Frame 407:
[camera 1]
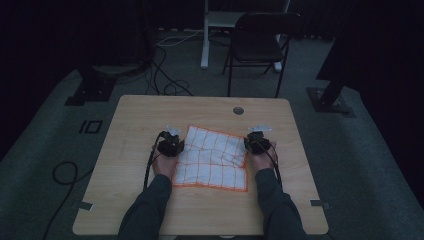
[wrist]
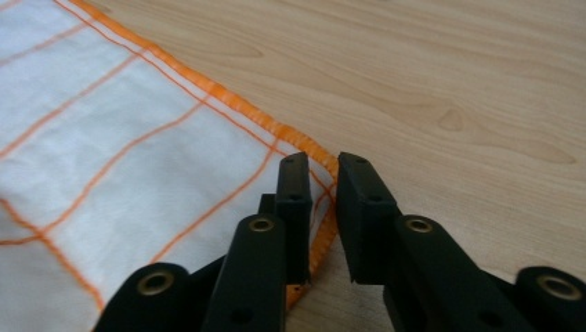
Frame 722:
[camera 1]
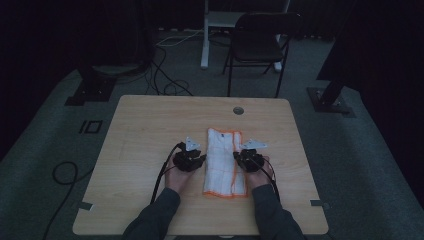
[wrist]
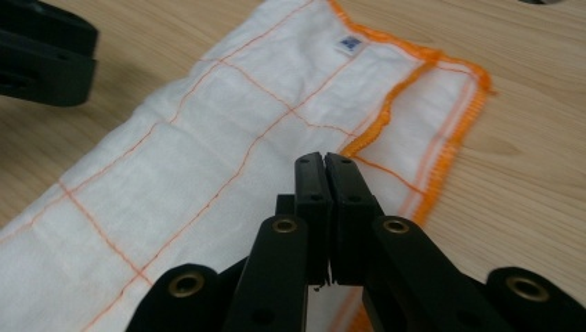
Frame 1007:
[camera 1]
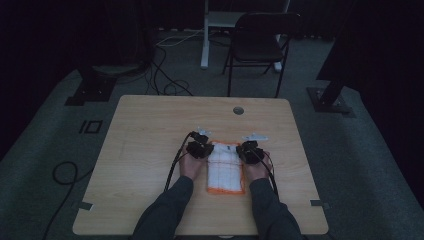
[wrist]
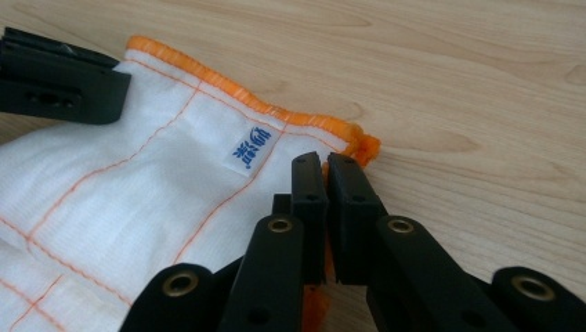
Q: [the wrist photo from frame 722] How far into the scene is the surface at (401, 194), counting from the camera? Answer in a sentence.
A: The camera is separated from the surface at (401, 194) by 0.143 metres.
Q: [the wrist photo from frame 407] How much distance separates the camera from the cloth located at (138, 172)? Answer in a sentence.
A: The distance from the camera to the cloth located at (138, 172) is 0.117 metres.
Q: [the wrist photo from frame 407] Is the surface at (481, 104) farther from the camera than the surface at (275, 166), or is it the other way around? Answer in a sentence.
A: From the camera's viewpoint, the farther of the surface at (481, 104) and the surface at (275, 166) is the surface at (481, 104).
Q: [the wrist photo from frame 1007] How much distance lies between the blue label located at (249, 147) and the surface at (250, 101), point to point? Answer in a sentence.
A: In the real scene, the blue label located at (249, 147) and the surface at (250, 101) are separated by 0.027 metres, point to point.
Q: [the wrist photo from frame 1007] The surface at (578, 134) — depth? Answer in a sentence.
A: The camera's distance to the surface at (578, 134) comes out to 0.128 metres.
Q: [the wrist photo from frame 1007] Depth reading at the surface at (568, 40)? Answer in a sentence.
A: The surface at (568, 40) appears at a camera distance of 0.155 metres.
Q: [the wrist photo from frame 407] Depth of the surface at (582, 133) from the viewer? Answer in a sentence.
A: The surface at (582, 133) lies at roughly 0.149 metres from the camera.
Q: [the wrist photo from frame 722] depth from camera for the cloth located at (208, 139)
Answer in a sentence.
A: Along the camera's viewing axis, the cloth located at (208, 139) is 0.161 metres out.
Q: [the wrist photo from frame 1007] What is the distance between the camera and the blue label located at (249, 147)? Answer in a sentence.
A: The range from the camera to the blue label located at (249, 147) is 0.117 metres.
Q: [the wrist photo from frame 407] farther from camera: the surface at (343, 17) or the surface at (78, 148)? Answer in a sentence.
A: Between the surface at (343, 17) and the surface at (78, 148), the greater distance from the camera belongs to the surface at (343, 17).
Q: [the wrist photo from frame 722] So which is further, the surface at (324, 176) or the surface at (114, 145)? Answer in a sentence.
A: Of the surface at (324, 176) and the surface at (114, 145), the one farther from the camera is the surface at (114, 145).
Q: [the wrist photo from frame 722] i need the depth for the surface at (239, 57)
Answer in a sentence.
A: The range from the camera to the surface at (239, 57) is 0.197 metres.
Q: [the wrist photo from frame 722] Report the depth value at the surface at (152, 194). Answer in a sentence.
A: The z-distance from the camera to the surface at (152, 194) is 0.145 metres.
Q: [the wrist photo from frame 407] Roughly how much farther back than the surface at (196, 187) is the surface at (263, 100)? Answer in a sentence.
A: The depth of the surface at (263, 100) minus the depth of the surface at (196, 187) comes out to 0.041 metres.
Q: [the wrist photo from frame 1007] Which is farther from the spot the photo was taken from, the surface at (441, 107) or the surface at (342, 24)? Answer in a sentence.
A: Of the surface at (441, 107) and the surface at (342, 24), the one sitting further away is the surface at (342, 24).
